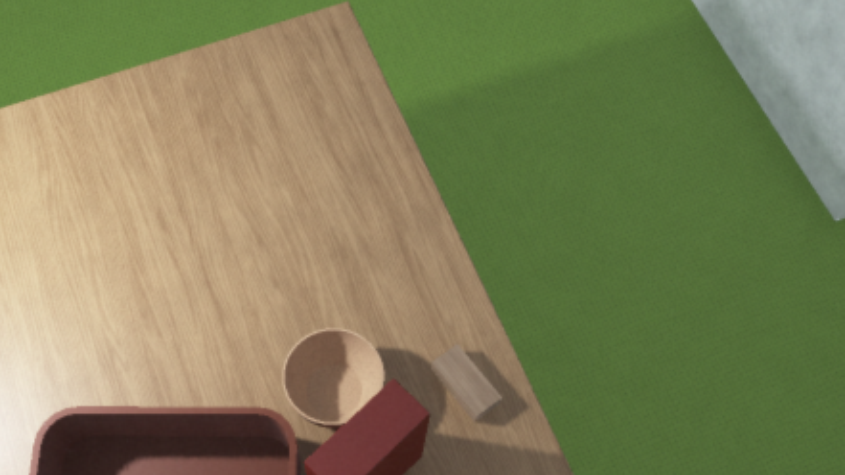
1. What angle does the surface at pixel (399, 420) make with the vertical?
90°.
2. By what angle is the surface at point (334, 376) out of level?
0°.
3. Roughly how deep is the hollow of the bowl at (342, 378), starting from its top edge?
0.051 m.
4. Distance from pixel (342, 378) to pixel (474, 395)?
0.151 m.
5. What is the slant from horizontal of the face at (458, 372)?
1°.
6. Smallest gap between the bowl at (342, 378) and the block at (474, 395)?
0.061 m.
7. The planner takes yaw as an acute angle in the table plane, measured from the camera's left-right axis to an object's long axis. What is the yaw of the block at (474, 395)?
52°.
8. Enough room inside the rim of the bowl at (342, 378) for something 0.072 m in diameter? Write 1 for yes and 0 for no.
1
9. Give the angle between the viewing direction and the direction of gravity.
27°.
